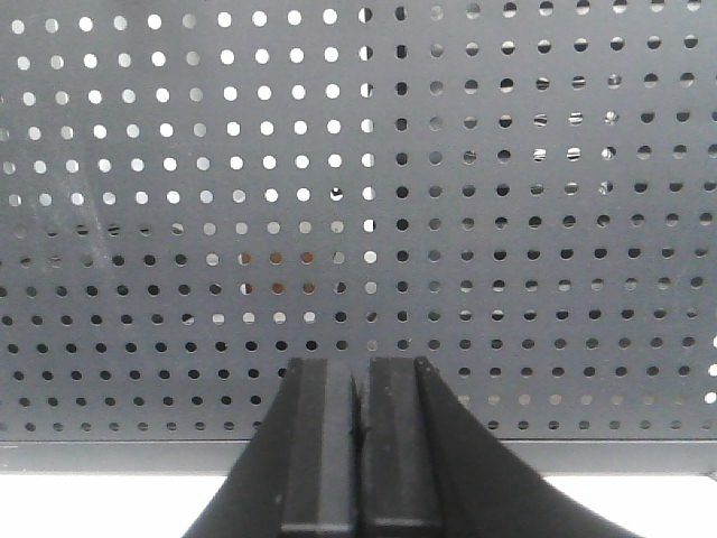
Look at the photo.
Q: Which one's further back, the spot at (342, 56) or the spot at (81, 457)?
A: spot at (81, 457)
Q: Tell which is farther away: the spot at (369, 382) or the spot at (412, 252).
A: spot at (412, 252)
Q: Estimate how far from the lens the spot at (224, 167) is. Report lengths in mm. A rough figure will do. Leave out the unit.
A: 269
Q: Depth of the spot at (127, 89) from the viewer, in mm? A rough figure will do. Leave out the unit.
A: 262
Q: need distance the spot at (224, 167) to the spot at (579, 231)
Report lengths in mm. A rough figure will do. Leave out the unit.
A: 175
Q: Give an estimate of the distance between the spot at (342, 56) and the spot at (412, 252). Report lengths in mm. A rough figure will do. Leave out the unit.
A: 98
